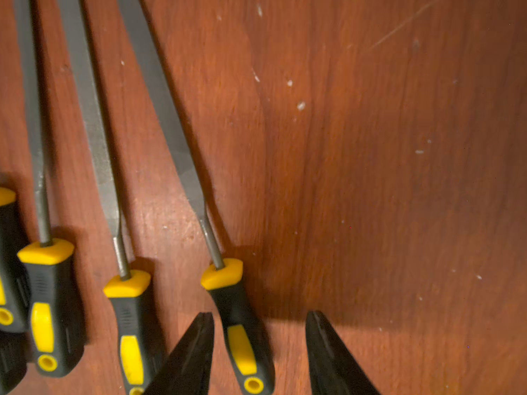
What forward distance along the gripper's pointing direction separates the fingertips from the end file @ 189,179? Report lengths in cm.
about 2 cm
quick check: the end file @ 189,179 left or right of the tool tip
left
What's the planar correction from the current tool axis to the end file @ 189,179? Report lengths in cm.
3 cm left and 5 cm up
